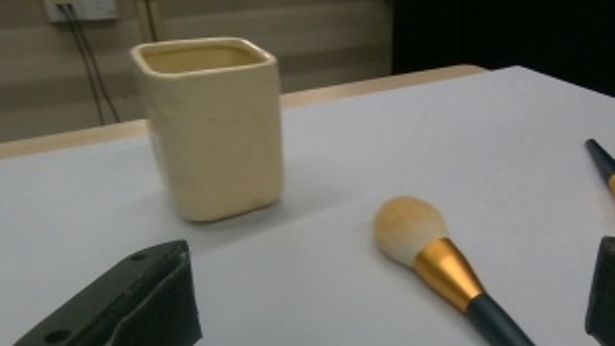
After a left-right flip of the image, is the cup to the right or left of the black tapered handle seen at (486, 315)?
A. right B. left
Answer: A
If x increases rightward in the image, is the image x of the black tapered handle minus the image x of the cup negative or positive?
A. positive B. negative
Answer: A
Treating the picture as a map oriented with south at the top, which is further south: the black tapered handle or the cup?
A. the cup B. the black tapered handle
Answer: A
